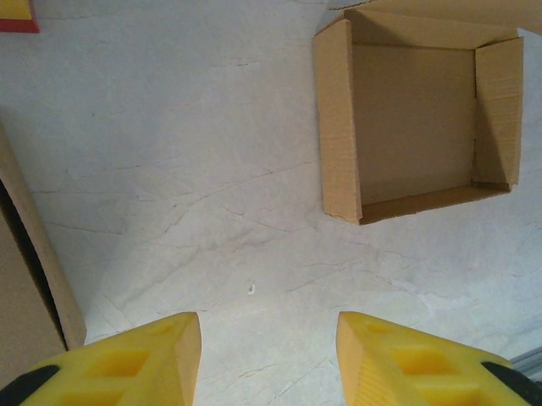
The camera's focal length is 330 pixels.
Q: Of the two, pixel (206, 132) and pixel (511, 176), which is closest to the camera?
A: Pixel (206, 132).
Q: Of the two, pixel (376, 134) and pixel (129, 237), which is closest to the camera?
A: Pixel (129, 237).
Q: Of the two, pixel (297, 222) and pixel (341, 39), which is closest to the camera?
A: Pixel (341, 39).
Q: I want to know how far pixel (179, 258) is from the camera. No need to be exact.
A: Estimated at 23 centimeters.
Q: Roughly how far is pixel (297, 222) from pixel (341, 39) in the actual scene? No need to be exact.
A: Roughly 14 centimeters in a straight line.
